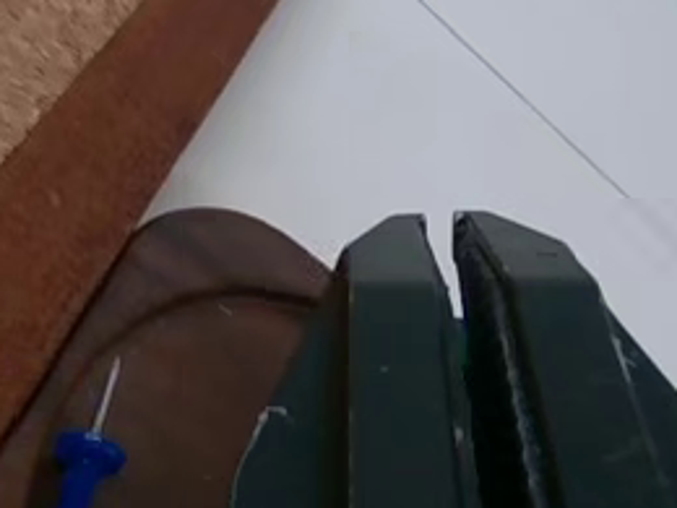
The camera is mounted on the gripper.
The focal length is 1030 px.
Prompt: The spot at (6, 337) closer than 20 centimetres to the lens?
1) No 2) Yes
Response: 2

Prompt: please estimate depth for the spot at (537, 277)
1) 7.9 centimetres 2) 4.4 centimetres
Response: 1

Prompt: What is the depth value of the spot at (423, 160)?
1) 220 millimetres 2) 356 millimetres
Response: 1

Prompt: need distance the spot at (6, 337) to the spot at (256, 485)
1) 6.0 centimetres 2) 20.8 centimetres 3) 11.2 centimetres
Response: 1

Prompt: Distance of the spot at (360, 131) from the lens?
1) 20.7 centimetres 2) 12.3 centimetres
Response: 1

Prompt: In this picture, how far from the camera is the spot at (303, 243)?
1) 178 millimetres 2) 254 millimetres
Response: 1

